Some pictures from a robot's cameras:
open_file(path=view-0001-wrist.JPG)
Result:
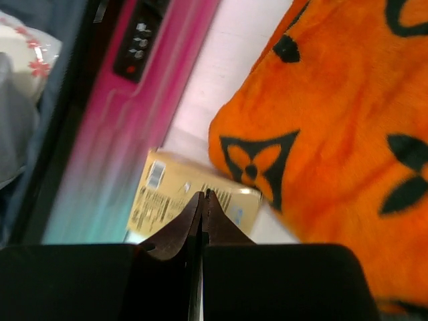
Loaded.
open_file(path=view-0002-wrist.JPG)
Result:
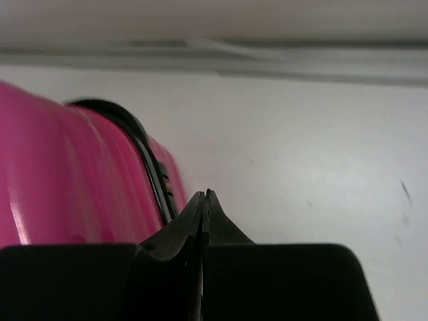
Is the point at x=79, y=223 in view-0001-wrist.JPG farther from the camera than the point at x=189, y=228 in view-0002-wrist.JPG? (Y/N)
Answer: Y
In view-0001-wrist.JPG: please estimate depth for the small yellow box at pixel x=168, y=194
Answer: Approximately 0.189 meters
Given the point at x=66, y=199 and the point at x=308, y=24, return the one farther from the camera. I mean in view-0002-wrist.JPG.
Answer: The point at x=308, y=24
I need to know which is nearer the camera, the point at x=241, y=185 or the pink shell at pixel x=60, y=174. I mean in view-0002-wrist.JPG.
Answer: The pink shell at pixel x=60, y=174
